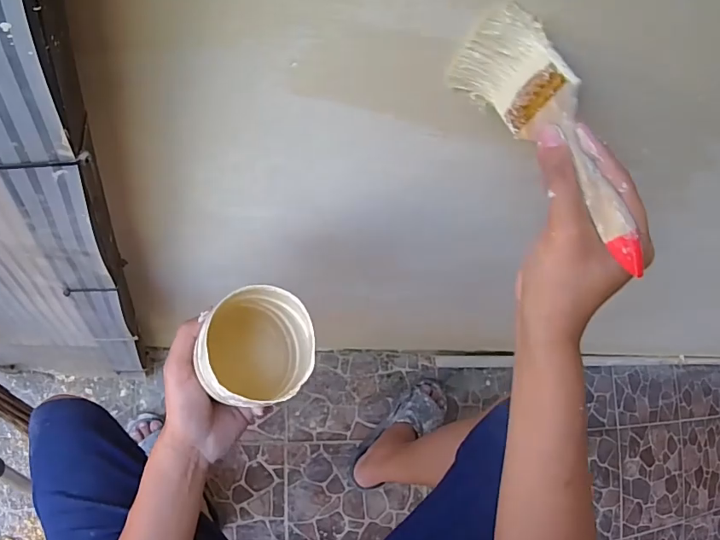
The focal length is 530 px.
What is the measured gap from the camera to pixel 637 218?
30.0 centimetres

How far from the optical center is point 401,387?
107.1cm

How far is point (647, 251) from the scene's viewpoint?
1.001 ft

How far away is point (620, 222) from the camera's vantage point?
29.6 centimetres

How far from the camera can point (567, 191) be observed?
0.31 meters

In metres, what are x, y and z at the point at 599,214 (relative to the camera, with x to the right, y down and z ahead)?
(0.154, -0.040, 0.310)

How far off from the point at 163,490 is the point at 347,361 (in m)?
0.70

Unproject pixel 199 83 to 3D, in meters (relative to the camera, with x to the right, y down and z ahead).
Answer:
(-0.106, -0.134, 0.340)

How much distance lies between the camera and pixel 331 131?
0.41 meters

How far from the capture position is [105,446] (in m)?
0.42

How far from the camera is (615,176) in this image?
0.30 m

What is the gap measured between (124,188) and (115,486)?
276 mm

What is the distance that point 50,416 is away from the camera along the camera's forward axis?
43.7 centimetres

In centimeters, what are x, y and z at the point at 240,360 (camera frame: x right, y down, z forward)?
(-10.6, 8.0, 45.4)
